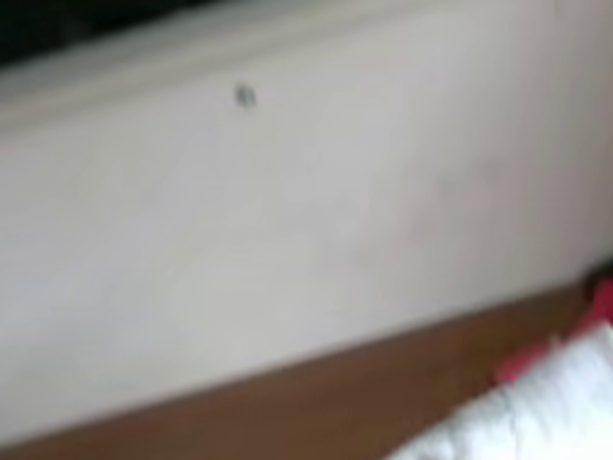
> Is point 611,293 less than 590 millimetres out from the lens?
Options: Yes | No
No
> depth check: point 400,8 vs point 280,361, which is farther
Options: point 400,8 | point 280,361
point 280,361
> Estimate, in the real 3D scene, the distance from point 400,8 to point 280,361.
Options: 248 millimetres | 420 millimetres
420 millimetres
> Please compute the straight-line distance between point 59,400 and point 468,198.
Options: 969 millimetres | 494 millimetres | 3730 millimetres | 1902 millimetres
494 millimetres
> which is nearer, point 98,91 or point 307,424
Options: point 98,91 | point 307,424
point 98,91
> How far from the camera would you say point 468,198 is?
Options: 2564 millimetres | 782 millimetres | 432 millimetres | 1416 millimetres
782 millimetres
